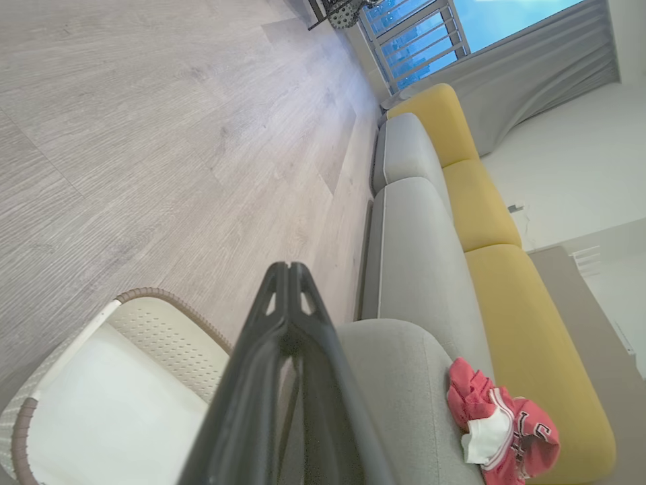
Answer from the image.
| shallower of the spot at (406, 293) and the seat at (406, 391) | The seat at (406, 391). |
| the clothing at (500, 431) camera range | 22.3 inches. |
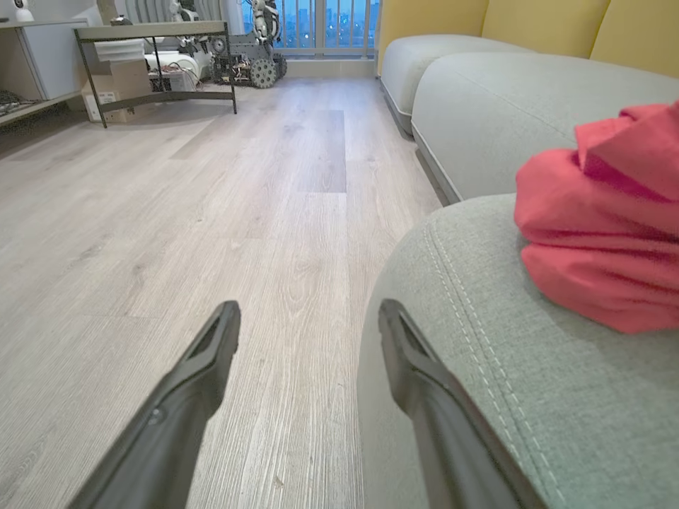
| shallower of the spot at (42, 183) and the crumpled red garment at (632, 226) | The crumpled red garment at (632, 226). |
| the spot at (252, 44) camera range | 108.8 inches. |
